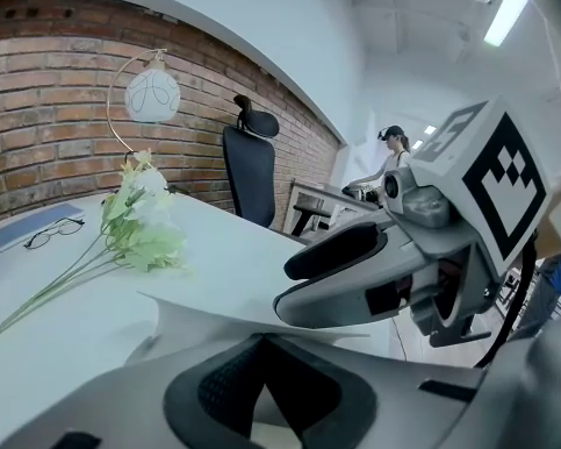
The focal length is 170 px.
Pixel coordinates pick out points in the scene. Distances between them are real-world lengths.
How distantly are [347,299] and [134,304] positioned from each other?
0.20 m

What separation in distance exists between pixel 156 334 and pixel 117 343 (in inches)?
1.41

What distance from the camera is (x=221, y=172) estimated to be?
36.17 inches

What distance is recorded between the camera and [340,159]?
103.25 inches

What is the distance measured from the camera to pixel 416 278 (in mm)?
78

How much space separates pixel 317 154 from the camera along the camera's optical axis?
1.97m

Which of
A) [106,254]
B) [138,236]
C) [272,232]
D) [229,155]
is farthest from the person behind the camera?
[229,155]

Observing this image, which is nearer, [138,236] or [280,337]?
[280,337]

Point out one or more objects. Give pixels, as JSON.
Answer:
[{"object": "brick wall", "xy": [29, 105]}]

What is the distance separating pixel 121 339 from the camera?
9.7 centimetres

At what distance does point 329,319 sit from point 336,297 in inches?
0.69

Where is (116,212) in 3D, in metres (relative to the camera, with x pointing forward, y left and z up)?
(0.170, 0.202, 0.023)

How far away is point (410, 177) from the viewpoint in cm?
11.0

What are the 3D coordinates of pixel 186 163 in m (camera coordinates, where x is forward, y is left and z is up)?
(0.722, 0.413, 0.286)

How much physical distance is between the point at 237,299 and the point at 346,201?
144.2 centimetres

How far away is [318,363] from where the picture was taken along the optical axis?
0.202 ft

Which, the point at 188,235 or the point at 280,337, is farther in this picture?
the point at 188,235

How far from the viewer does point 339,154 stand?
2.61 meters
